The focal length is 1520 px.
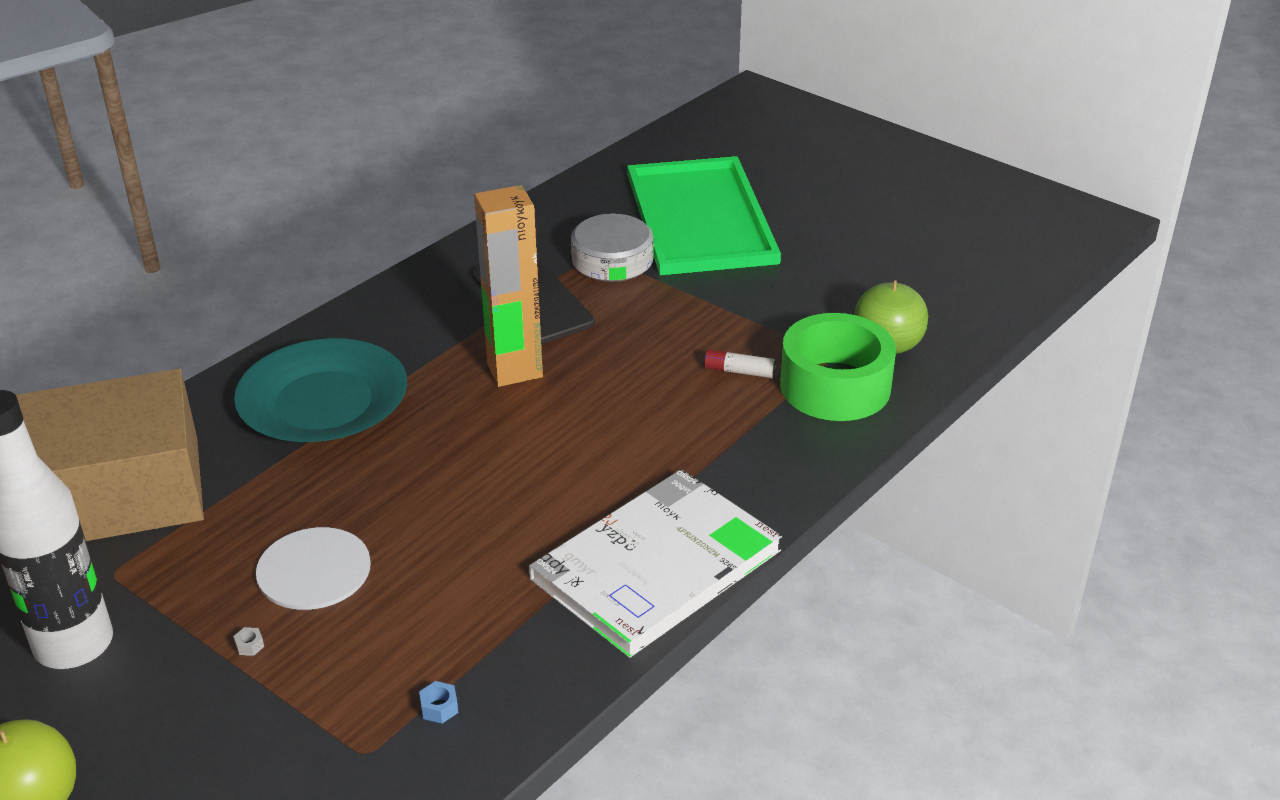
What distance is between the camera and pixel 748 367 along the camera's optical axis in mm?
1426

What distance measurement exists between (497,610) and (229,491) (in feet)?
0.92

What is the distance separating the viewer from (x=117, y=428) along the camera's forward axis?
1.25 metres

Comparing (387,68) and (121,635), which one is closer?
(121,635)

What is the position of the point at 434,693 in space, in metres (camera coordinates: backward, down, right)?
(-1.119, 0.216, -0.151)

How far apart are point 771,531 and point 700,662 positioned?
821mm

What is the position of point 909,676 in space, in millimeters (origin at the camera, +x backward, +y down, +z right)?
(-2008, 364, 355)

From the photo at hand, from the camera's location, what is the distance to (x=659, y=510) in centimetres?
126.4

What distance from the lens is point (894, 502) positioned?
2154 mm

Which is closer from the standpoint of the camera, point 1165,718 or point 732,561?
point 732,561

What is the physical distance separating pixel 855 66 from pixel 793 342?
22.54 inches

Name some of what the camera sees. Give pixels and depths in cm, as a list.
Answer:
- nut [249, 646]: 115.3 cm

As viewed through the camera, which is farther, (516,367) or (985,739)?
(985,739)

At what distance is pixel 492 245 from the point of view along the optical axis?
1330mm

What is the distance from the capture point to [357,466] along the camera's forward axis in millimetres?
1334

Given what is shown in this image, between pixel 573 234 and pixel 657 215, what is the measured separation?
0.13m

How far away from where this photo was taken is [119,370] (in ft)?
8.34

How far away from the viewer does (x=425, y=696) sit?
1109mm
